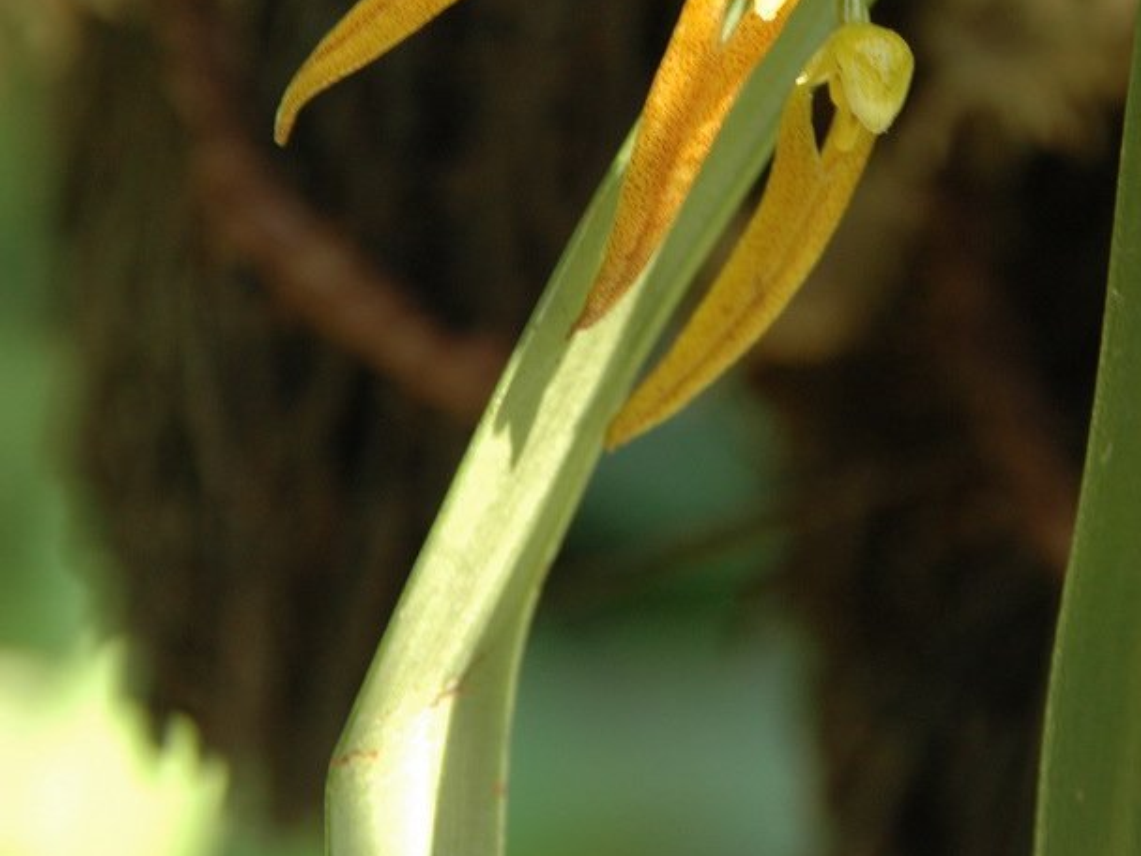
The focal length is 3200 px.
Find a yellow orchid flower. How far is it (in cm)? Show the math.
Location: (785, 216)
Edges: (614, 445), (892, 30)
Apparent size = sqrt((892 - 614)^2 + (445 - 30)^2) = 500 px
Real size: about 4.2 cm
Distance from the camera = focal length * real size / apparent size = 3200 * 4.2 / 500 = 26.9 cm
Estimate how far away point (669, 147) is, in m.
0.257
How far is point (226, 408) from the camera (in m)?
0.431
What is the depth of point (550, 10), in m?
0.399
